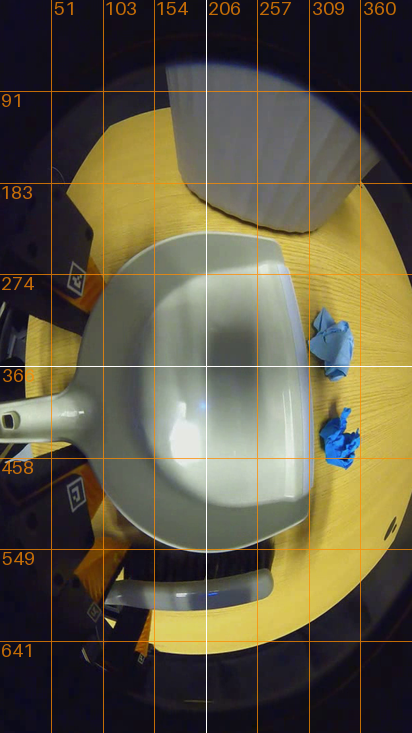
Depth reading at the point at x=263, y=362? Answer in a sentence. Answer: Relative to the camera, the point at x=263, y=362 sits at a depth of 13.5 cm.
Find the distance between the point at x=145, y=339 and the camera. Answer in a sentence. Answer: From where the picture was taken, the point at x=145, y=339 is about 13.5 cm away.
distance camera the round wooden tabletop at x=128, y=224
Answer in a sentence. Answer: The depth of the round wooden tabletop at x=128, y=224 is 15.7 cm.
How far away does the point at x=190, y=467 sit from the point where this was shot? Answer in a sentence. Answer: In this image, the depth of the point at x=190, y=467 is roughly 13.0 cm.
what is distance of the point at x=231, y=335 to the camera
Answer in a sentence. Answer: From the look of it, the point at x=231, y=335 is 13.9 cm from the camera.
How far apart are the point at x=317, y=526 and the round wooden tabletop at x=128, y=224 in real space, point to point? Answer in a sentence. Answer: The real-world distance between the point at x=317, y=526 and the round wooden tabletop at x=128, y=224 is approximately 33.5 cm.
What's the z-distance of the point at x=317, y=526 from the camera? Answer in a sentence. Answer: The distance between the lens and the point at x=317, y=526 is 12.6 cm.
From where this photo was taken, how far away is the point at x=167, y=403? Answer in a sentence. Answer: Along the camera's viewing axis, the point at x=167, y=403 is 13.4 cm out.
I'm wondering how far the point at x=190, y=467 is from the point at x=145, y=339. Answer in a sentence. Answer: The distance from the point at x=145, y=339 to the point at x=190, y=467 is 9.0 cm.
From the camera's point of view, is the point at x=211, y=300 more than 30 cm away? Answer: no
